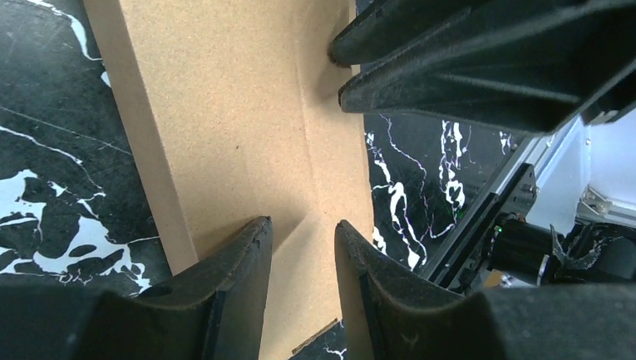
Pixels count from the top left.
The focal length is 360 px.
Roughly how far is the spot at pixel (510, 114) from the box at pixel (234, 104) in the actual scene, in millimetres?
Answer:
I get 103 millimeters.
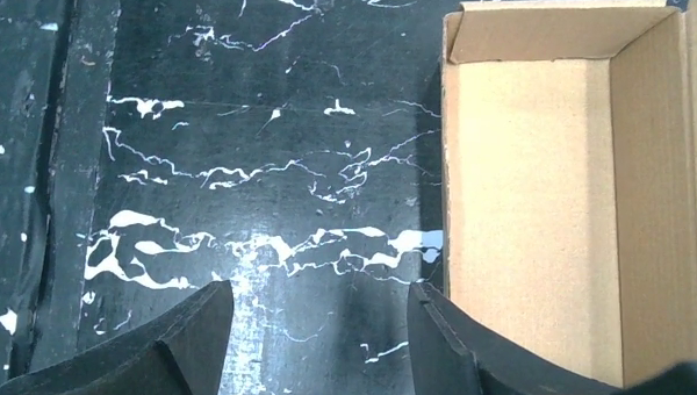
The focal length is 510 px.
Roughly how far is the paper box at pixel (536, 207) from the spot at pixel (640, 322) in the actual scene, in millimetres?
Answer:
I get 74 millimeters.
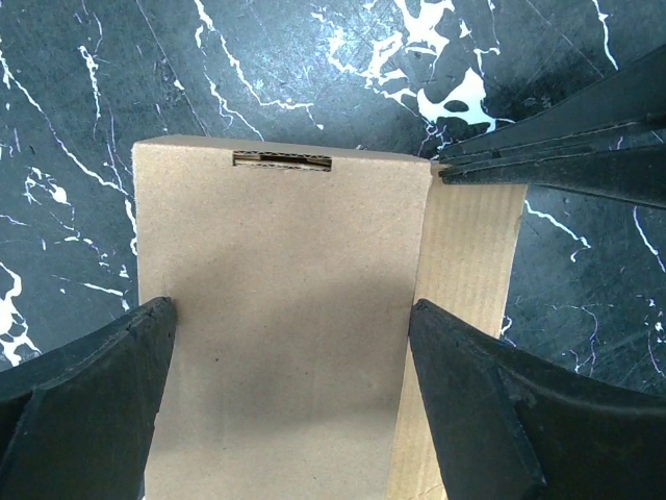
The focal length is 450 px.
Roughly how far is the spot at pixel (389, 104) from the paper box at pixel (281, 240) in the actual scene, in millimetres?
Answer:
I get 81 millimeters.
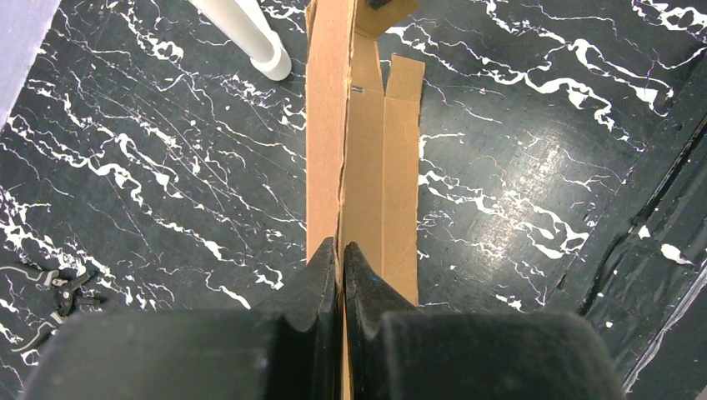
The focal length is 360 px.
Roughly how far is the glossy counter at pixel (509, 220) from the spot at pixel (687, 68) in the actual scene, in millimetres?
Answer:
I get 217 millimeters.
